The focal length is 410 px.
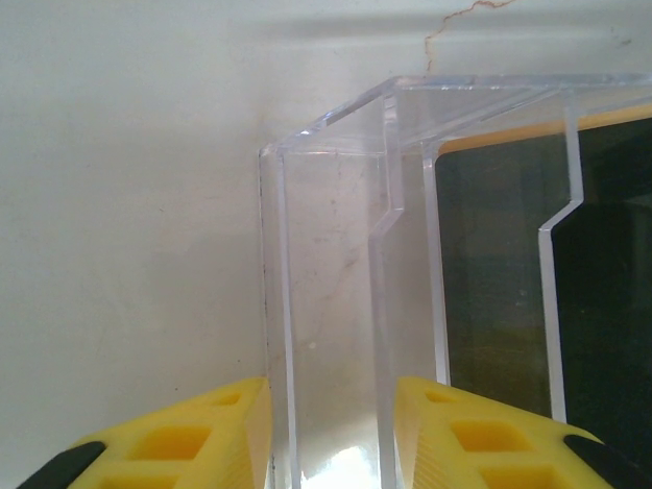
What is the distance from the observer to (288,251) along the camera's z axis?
0.11 meters

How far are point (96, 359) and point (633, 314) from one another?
12.2cm

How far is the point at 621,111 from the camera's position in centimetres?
8.5

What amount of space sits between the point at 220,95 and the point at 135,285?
5.4 cm

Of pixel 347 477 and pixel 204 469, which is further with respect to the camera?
pixel 347 477

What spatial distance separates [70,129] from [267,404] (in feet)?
0.26

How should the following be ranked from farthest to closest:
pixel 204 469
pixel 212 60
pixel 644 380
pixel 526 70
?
pixel 526 70, pixel 212 60, pixel 644 380, pixel 204 469

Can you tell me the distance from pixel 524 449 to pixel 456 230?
5.8 centimetres

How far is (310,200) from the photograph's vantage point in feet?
0.37

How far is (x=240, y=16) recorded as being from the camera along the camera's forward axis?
0.364 feet

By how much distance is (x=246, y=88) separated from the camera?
110 millimetres

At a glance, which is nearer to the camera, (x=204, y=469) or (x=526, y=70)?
(x=204, y=469)

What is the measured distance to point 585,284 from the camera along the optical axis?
0.300ft

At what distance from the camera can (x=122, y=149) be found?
101 mm

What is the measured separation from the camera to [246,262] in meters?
0.11

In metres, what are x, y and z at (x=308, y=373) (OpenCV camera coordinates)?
(-0.005, 0.034, 0.108)

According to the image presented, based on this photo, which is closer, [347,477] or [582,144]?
[582,144]

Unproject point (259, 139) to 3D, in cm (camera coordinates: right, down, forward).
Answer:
(-1.8, -2.8, 11.0)

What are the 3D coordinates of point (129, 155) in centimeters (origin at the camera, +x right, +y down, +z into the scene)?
(-4.9, -2.2, 10.2)

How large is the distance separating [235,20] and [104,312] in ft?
0.27

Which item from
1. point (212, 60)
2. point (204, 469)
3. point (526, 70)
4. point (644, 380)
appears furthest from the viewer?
point (526, 70)

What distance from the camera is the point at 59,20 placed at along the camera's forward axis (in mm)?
100
